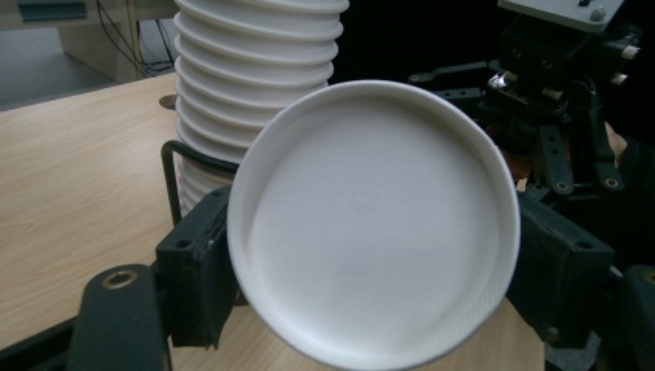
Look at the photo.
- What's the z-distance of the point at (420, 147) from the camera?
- Maybe 7.7 centimetres.
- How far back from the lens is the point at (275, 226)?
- Its depth is about 7.9 centimetres.
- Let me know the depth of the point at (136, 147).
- Maybe 38.2 centimetres.
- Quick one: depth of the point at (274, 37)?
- Estimated at 15.5 centimetres.
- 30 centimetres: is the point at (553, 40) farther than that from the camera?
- nope
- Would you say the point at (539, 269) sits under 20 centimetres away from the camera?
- yep
